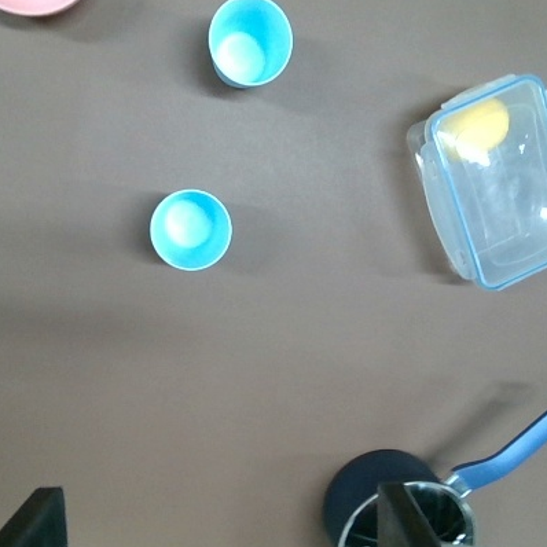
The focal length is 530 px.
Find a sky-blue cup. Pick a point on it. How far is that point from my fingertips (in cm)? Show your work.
Where the fingertips would meet: pixel (224, 491), depth ≈ 16.4 cm
Sky-blue cup: pixel (250, 30), depth ≈ 53.6 cm
Forward = object depth - fingertip depth = 53.6 - 16.4 = 37.2 cm
Right of the fingertips ≈ 0.2 cm
Down from the fingertips ≈ -33.0 cm
Distance = sqrt(forward^2 + right^2 + down^2) = sqrt(37.2^2 + 0.2^2 + (-33.0)^2) = 49.7 cm
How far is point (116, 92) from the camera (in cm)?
54.4
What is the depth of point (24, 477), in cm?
61.6
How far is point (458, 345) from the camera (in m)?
0.665
